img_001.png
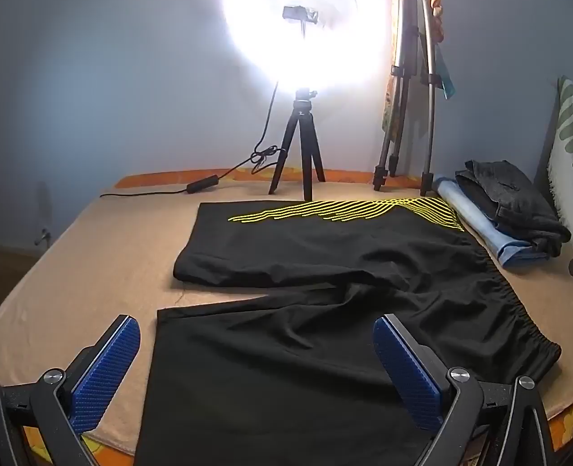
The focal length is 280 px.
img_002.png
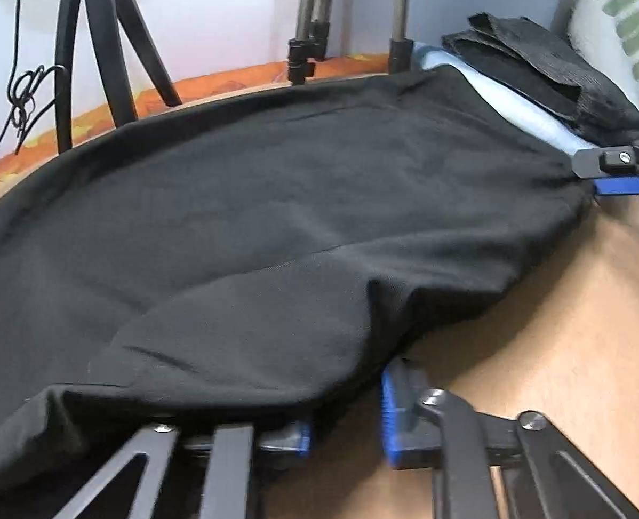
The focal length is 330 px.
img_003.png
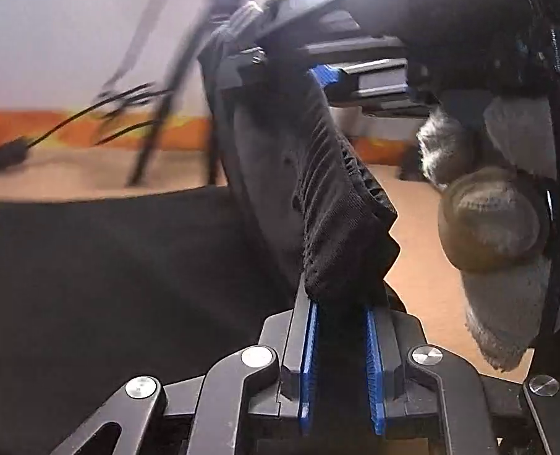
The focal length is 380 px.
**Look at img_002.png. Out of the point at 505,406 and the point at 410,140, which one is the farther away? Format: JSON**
{"value": "point at 410,140"}

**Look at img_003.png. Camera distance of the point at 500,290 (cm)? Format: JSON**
{"value_cm": 9.0}

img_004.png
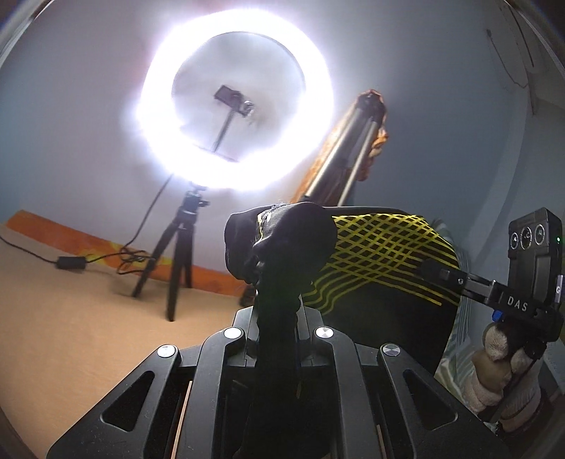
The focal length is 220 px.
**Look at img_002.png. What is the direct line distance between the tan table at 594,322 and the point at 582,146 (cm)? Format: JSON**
{"value_cm": 16.5}

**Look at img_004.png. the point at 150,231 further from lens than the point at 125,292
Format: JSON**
{"value": true}

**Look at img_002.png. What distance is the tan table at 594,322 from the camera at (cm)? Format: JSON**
{"value_cm": 13.8}

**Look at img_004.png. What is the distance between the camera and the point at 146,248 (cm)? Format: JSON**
{"value_cm": 41.4}

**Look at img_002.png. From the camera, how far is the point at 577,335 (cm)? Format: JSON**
{"value_cm": 13.4}

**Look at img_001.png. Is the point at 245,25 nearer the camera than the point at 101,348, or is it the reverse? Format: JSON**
{"value": "point at 101,348"}

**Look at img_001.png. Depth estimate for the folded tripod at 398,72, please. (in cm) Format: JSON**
{"value_cm": 41.9}

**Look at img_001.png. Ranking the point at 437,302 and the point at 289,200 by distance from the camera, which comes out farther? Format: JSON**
{"value": "point at 289,200"}

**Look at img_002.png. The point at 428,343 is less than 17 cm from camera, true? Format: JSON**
{"value": true}

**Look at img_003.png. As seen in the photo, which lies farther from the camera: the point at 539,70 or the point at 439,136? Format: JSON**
{"value": "point at 439,136"}

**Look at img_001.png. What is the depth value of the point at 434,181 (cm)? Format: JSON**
{"value_cm": 54.6}

